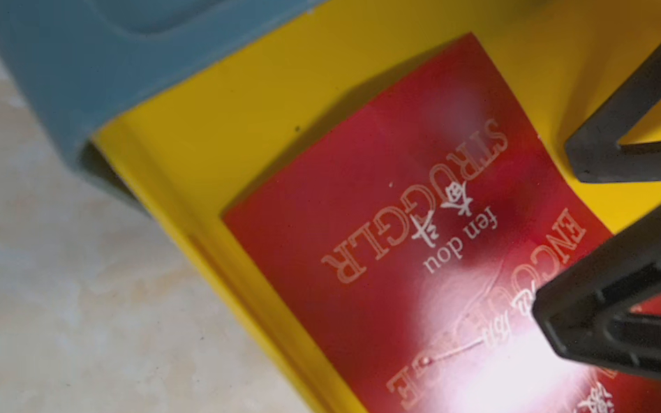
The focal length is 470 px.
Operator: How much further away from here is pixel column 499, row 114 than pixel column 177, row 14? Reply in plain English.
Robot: I'd say 5.7 centimetres.
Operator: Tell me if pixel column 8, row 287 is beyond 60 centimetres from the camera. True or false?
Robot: false
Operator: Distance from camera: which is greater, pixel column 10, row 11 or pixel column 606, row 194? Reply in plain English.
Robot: Pixel column 606, row 194 is deeper.
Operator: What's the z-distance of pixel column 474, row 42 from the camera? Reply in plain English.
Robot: Depth: 13.1 centimetres.
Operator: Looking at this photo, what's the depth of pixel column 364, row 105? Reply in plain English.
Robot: I'd say 12.3 centimetres.
